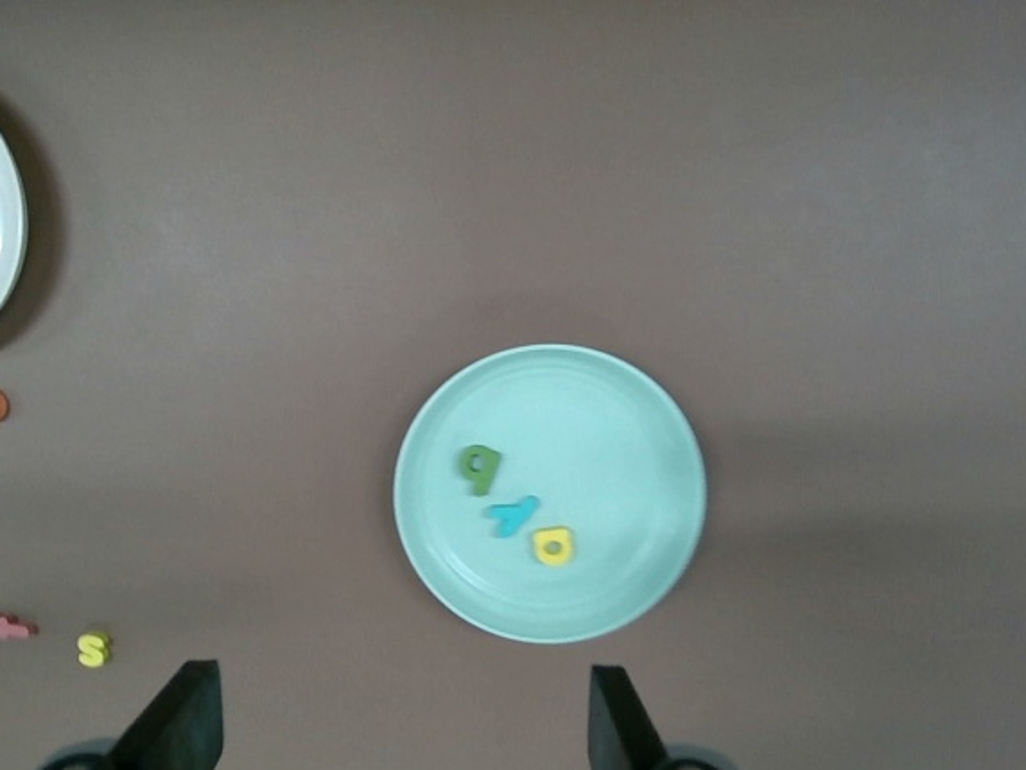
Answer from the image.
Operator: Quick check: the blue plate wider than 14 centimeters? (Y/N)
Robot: Y.
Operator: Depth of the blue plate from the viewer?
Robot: 46.1 centimeters.
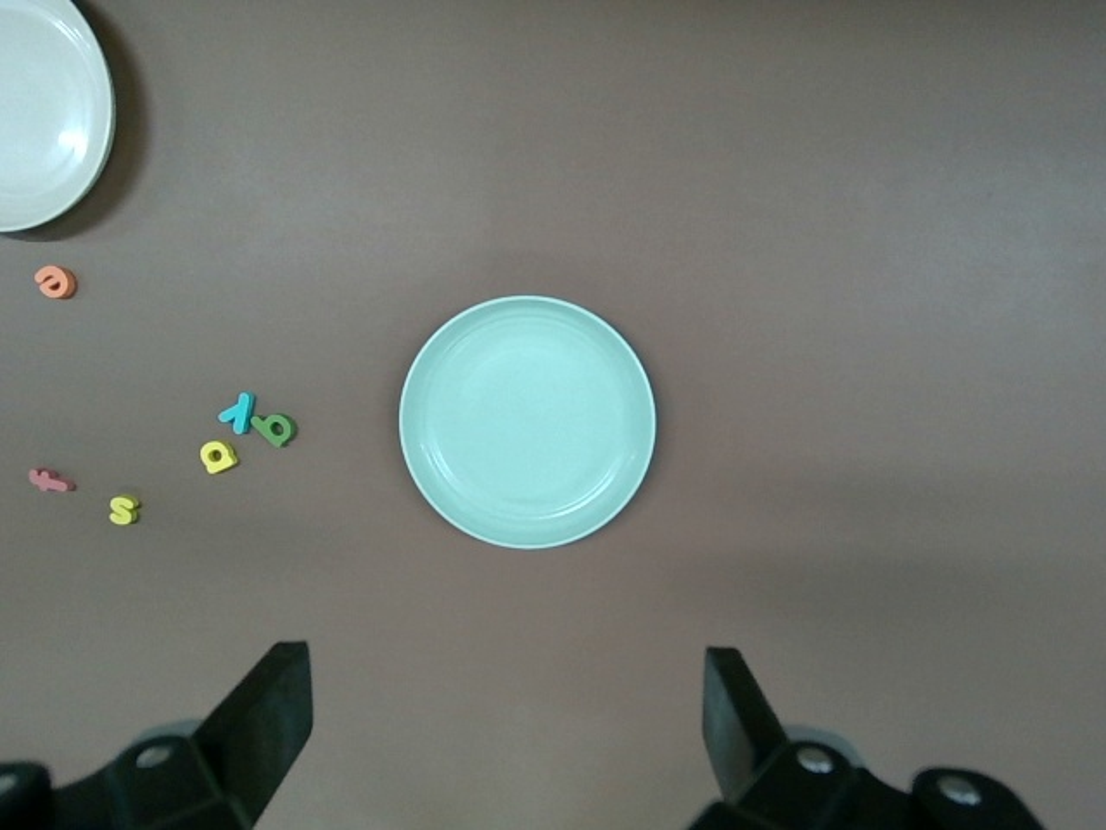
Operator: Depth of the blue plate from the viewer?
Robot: 53.7 centimeters.
